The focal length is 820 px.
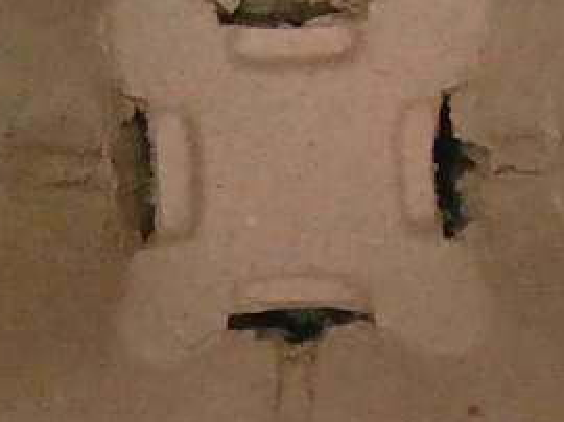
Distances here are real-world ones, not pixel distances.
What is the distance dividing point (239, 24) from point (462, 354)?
0.056 metres

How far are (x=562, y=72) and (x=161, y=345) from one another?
6.3 centimetres

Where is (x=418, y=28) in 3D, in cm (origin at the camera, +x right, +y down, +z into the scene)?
(1.9, -2.5, 11.8)

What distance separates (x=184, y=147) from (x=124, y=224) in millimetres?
14

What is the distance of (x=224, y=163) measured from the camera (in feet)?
0.396

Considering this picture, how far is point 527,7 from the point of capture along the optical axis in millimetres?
107

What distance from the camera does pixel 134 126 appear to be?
0.119 m

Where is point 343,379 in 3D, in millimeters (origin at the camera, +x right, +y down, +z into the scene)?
(8, 22, 106)

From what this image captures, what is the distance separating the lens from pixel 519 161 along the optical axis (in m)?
0.108

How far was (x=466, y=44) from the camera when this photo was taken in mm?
117

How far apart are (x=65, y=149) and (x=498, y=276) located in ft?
0.195

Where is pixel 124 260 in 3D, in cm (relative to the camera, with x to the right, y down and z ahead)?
(-2.2, 0.7, 11.7)

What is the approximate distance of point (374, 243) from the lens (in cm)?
12.0

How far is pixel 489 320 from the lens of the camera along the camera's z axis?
0.360 feet

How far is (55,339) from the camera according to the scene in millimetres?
103

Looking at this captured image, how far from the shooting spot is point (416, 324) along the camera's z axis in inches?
4.50

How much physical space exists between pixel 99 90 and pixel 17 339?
0.036 meters

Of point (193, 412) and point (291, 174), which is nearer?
point (193, 412)

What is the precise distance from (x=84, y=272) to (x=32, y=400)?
0.064 feet
